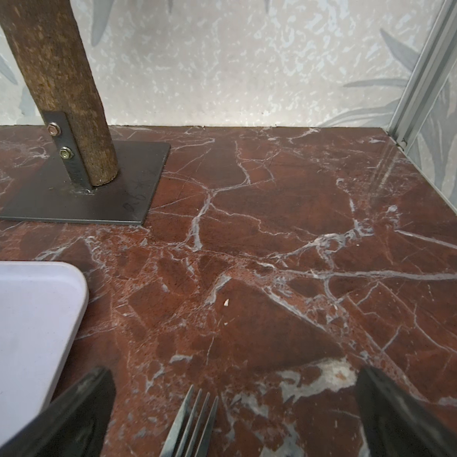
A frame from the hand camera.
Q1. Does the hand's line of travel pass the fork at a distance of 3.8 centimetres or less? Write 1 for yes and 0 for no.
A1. 0

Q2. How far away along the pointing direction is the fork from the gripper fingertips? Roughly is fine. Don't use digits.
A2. two centimetres

